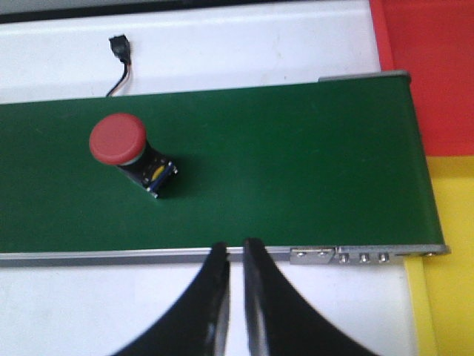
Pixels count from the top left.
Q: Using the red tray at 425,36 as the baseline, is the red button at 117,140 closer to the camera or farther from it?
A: Closer.
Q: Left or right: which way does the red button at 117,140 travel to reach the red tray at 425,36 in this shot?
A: Right.
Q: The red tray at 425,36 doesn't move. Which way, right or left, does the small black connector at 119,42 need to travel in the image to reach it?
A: Right.
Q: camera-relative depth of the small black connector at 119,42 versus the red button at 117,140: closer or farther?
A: Farther.
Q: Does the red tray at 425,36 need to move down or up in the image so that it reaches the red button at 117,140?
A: Down.
